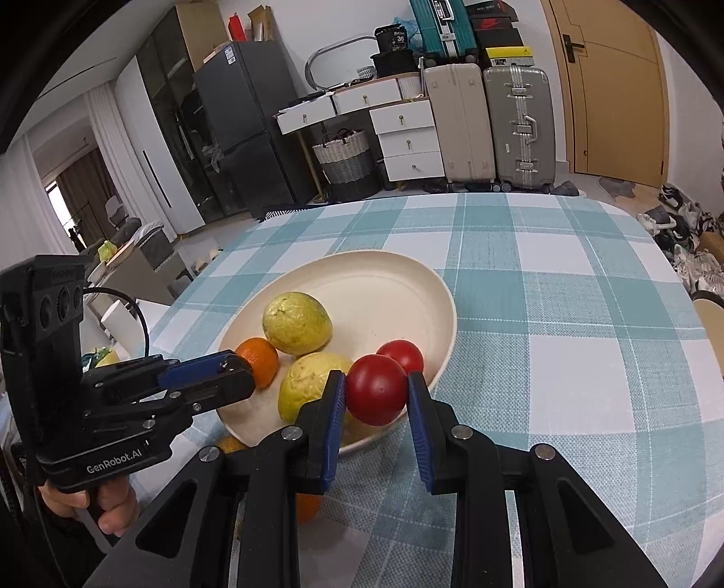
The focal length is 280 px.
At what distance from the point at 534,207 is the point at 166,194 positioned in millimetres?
3430

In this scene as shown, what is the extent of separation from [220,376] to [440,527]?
0.14 m

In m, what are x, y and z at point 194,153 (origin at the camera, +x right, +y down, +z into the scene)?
(-1.658, -1.469, 1.837)

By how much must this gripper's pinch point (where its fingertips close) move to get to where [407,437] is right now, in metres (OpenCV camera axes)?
(0.018, 0.037, 0.023)

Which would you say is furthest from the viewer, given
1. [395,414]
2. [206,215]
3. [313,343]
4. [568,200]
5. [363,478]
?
[206,215]

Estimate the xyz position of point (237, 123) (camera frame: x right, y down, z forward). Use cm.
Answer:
(-99.0, -137.1, 147.3)

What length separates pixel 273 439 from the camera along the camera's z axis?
0.240 ft

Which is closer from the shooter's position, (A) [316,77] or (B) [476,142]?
(B) [476,142]

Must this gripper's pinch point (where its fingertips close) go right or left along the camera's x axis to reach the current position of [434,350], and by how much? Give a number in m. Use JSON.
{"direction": "right", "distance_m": 0.038}

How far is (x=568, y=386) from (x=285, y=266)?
13.10 inches

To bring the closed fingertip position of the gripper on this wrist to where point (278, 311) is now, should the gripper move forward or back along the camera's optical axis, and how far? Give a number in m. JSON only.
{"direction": "forward", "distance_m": 0.057}

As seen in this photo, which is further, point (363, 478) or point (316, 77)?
point (316, 77)

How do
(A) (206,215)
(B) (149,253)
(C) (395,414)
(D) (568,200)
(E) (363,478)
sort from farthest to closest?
(A) (206,215), (B) (149,253), (D) (568,200), (E) (363,478), (C) (395,414)

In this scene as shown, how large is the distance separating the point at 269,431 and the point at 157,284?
124.8 cm

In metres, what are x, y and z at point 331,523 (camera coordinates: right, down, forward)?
(-0.024, 0.118, 0.121)

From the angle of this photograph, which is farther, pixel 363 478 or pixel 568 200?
pixel 568 200

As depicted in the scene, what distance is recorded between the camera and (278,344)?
191mm

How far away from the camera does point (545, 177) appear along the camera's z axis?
1.18 m

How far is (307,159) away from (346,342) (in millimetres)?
1935

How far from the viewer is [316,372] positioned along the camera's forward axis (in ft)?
0.46

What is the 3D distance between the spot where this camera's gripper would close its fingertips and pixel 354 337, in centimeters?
9.0

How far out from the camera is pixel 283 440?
2.88 inches

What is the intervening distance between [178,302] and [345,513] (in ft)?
1.41

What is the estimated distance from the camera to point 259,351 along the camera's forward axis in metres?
0.19

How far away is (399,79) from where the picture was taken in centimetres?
110.3

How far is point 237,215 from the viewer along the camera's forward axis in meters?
2.33

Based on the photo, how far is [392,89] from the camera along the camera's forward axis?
1.15 meters
